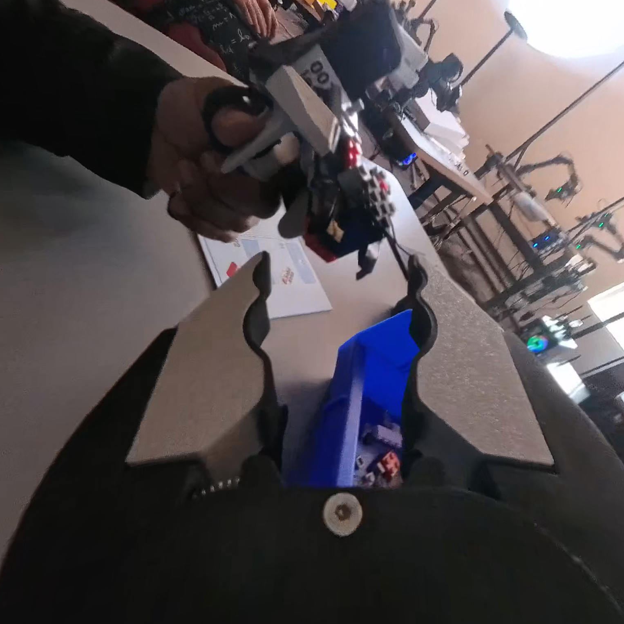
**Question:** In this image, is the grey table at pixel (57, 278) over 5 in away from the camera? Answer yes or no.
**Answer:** yes

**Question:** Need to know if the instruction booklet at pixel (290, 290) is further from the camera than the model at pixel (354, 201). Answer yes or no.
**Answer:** yes

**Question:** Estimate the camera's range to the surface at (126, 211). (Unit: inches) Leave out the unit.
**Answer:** 10.9

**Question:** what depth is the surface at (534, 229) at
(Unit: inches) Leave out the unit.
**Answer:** 117.4

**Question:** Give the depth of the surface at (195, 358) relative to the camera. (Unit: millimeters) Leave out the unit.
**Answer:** 86

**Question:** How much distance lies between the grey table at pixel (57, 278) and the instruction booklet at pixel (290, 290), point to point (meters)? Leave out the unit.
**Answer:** 0.182

